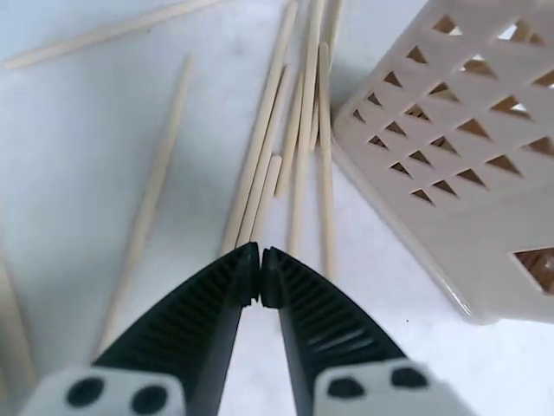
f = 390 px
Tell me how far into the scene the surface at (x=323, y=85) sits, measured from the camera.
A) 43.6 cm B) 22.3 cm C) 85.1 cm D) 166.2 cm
B) 22.3 cm
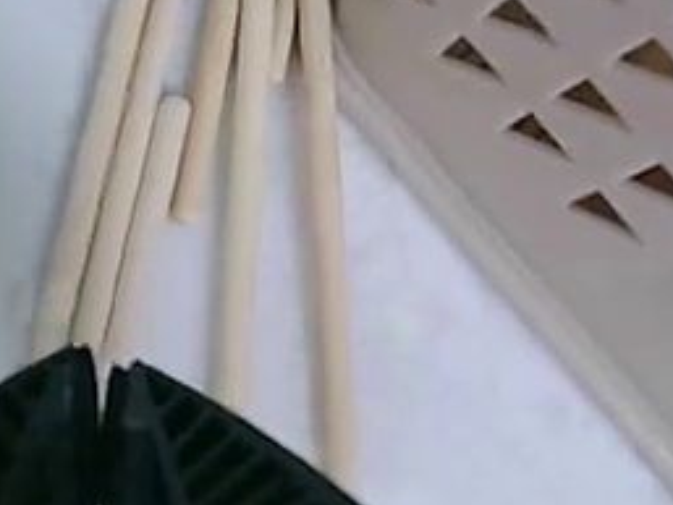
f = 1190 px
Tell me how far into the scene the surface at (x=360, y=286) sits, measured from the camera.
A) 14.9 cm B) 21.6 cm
B) 21.6 cm
